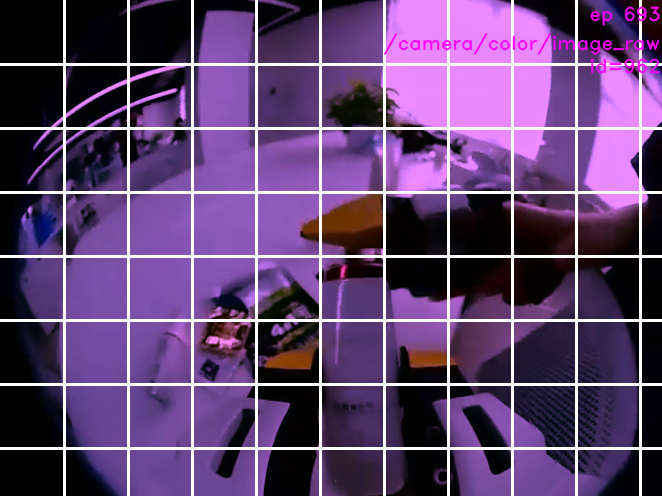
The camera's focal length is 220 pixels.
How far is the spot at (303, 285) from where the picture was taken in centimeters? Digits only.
29.0
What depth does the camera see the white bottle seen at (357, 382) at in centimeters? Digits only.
8.1
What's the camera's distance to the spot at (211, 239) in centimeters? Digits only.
35.9
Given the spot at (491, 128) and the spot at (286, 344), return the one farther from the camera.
spot at (491, 128)
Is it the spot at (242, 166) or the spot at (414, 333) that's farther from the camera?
spot at (242, 166)
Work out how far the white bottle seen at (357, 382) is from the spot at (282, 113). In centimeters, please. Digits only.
320.2
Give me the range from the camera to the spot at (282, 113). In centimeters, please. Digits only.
242.0
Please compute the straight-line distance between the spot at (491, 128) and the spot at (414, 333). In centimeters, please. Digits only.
216.8
